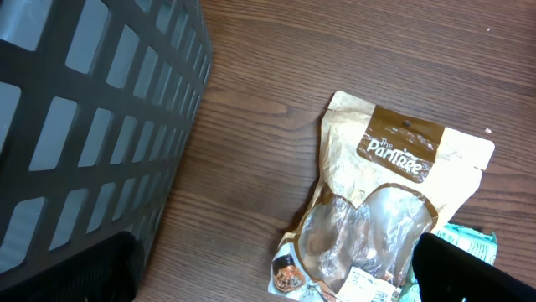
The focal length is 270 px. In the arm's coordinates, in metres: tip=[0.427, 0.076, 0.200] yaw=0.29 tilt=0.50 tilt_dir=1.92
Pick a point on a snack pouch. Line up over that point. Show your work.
Snack pouch: at (479, 243)
Spot straight below the gripper: (273, 191)
Offset right in the picture ≈ 0.202 m
Offset up in the picture ≈ -0.047 m
Picture right, in the arm's axes = (cos(yaw), sin(yaw)) = (cos(0.29), sin(0.29)) = (0.958, 0.286)
Picture up, in the arm's axes = (-sin(yaw), cos(yaw)) = (-0.286, 0.958)
Move = offset right · picture right + offset up · picture up = 0.202 · (0.958, 0.286) + (-0.047) · (-0.286, 0.958) = (0.207, 0.013) m
New position = tip + move = (0.427, 0.076) + (0.207, 0.013) = (0.634, 0.089) m
Distance to move = √(0.207² + 0.013²) = 0.207 m
Lined up already (within 0.02 m)? 0.207 ≥ 0.02, so no
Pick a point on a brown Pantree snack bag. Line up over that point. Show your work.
Brown Pantree snack bag: at (403, 164)
Spot straight below the gripper: (273, 191)
Offset right in the picture ≈ 0.126 m
Offset up in the picture ≈ 0.029 m
Picture right, in the arm's axes = (cos(yaw), sin(yaw)) = (cos(0.29), sin(0.29)) = (0.958, 0.286)
Picture up, in the arm's axes = (-sin(yaw), cos(yaw)) = (-0.286, 0.958)
Move = offset right · picture right + offset up · picture up = 0.126 · (0.958, 0.286) + 0.029 · (-0.286, 0.958) = (0.112, 0.064) m
New position = tip + move = (0.427, 0.076) + (0.112, 0.064) = (0.539, 0.140) m
Distance to move = √(0.112² + 0.064²) = 0.129 m
Lined up already (within 0.02 m)? 0.129 ≥ 0.02, so no
